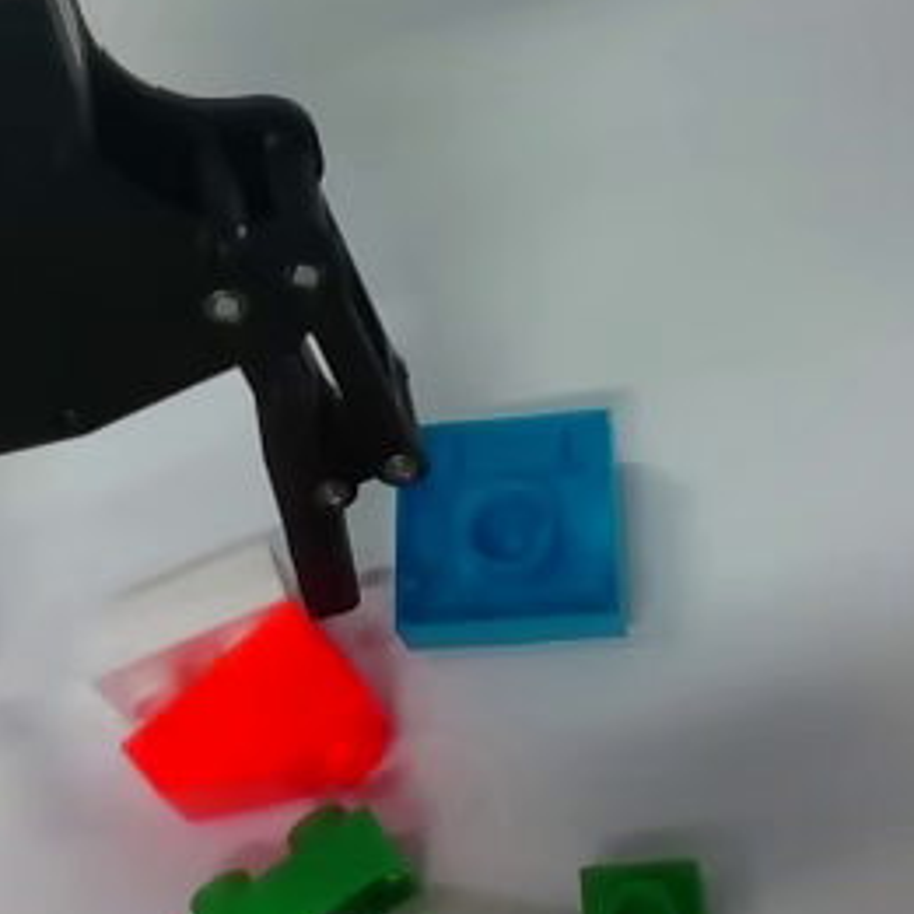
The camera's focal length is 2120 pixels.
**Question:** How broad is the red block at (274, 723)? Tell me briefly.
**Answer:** The estimated width of the red block at (274, 723) is 1.2 in.

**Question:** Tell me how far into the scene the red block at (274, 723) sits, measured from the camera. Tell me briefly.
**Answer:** The red block at (274, 723) is at a depth of 11.4 in.

